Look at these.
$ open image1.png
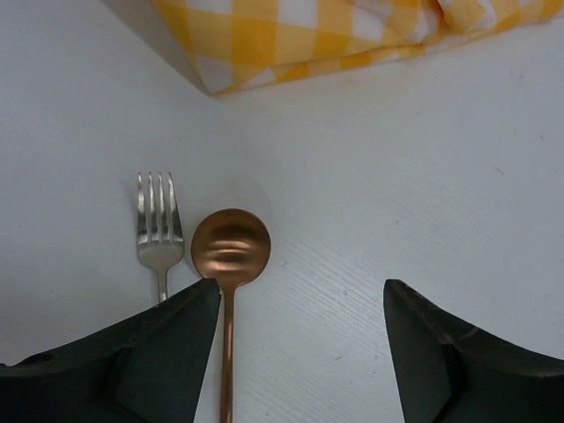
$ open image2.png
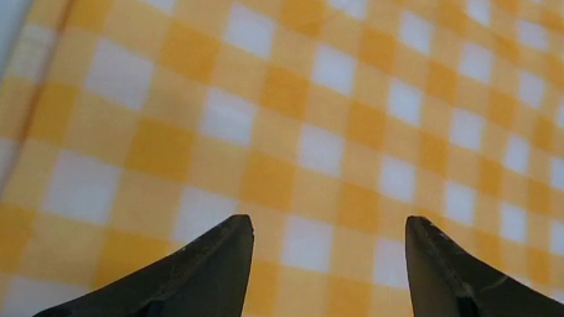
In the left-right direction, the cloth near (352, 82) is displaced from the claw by 6 millimetres to the right.
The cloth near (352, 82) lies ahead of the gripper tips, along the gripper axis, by 136 millimetres.
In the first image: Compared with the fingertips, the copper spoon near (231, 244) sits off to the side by 49 millimetres to the left.
